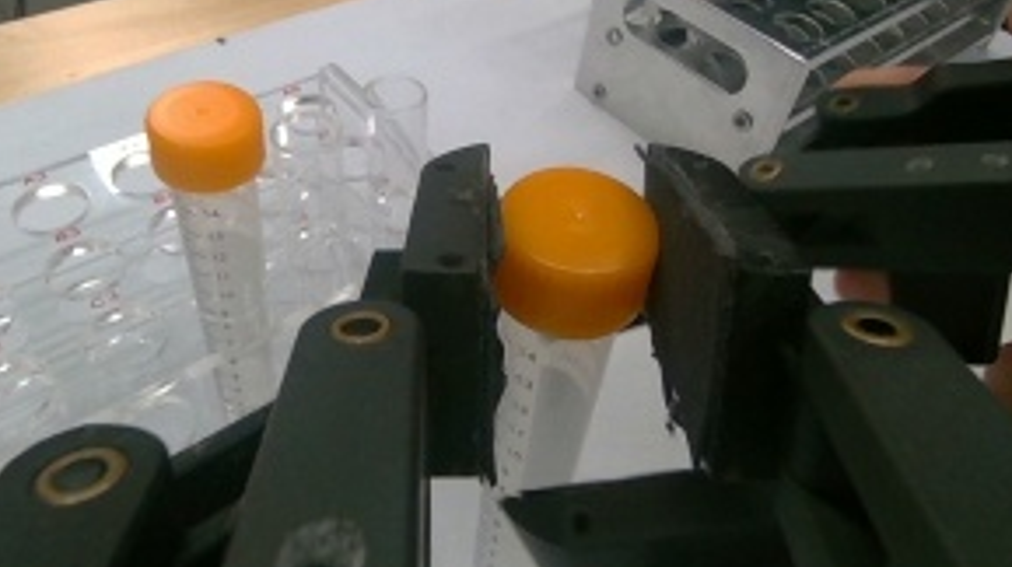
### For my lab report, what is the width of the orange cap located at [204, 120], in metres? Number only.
0.019

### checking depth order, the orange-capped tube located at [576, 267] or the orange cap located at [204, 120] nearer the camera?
orange-capped tube

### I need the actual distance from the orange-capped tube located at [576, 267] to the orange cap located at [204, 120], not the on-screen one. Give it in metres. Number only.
0.082

